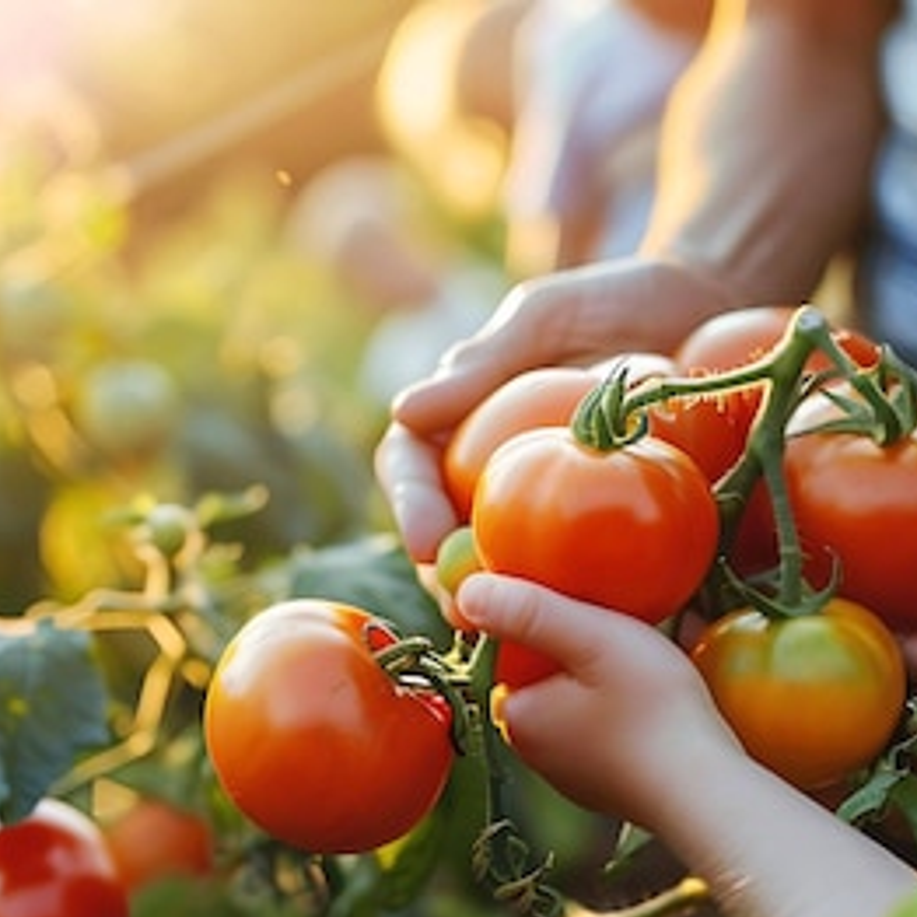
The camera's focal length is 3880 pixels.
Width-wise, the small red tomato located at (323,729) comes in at 7.0 cm.
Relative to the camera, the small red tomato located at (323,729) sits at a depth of 103.2 cm.
